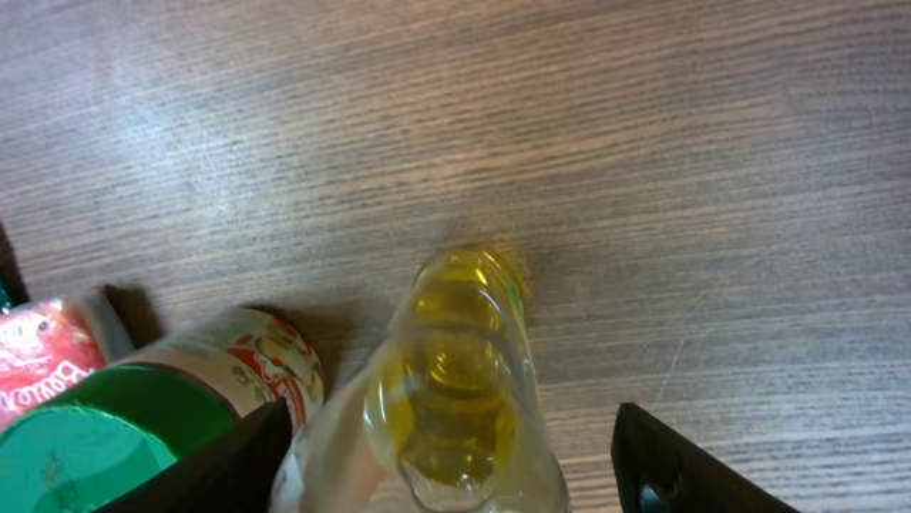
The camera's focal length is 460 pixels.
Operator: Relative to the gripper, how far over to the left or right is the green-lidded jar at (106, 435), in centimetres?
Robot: left by 8.7 cm
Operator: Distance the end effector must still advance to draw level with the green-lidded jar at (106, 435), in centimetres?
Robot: 1.4 cm
